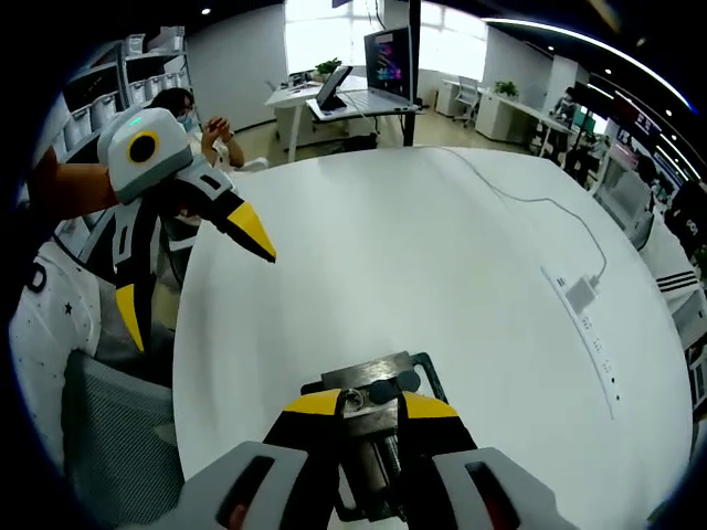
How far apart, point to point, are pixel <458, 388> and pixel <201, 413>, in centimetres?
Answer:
28.8 centimetres
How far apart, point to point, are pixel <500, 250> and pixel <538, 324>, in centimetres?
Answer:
13.3 centimetres
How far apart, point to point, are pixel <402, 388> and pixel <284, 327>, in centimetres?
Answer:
15.6 centimetres
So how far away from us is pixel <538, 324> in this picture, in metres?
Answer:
0.249 metres
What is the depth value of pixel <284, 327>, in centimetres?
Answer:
25.6 centimetres
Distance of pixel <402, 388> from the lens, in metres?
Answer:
0.160 metres
